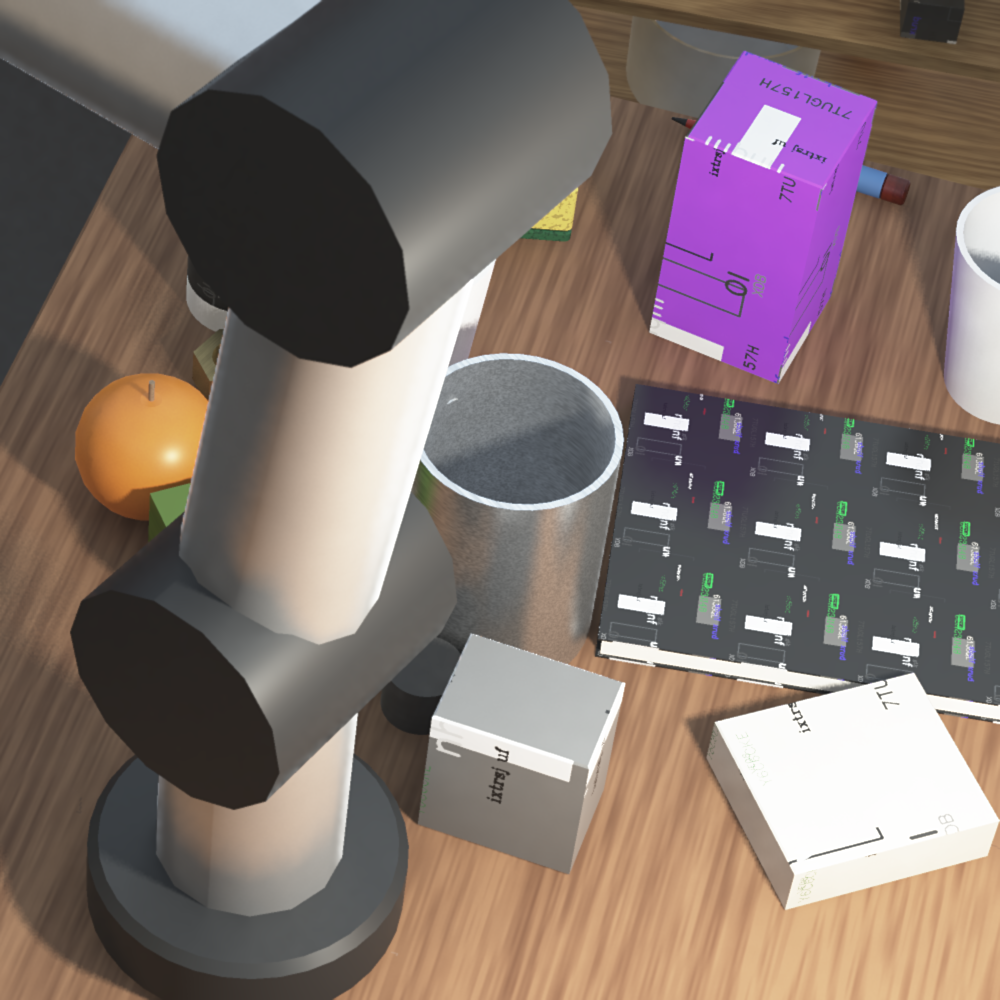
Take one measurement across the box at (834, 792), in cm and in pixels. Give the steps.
True size ≈ 9.3 cm
Edge pixels: (738, 818), (963, 759)
Apparent size = sqrt((963 - 738)^2 + (818 - 759)^2) = 233 px
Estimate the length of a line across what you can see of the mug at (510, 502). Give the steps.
True size ≈ 11.4 cm
Edge pixels: (485, 637), (537, 357)
Apparent size = sqrt((537 - 485)^2 + (637 - 357)^2) = 285 px
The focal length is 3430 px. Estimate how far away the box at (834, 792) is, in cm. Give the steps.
Distance from the camera = focal length * true size / apparent size = 3430 * 9.3 / 233 = 136.9 cm
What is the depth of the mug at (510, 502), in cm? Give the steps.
Distance from the camera = focal length * true size / apparent size = 3430 * 11.4 / 285 = 137.2 cm
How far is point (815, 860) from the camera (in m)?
1.326
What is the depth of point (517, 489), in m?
1.431
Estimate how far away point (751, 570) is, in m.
1.442
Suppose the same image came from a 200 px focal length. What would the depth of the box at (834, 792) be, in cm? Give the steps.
Distance from the camera = focal length * true size / apparent size = 200 * 9.3 / 233 = 8.0 cm
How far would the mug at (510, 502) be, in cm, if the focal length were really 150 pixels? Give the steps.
Distance from the camera = focal length * true size / apparent size = 150 * 11.4 / 285 = 6.0 cm
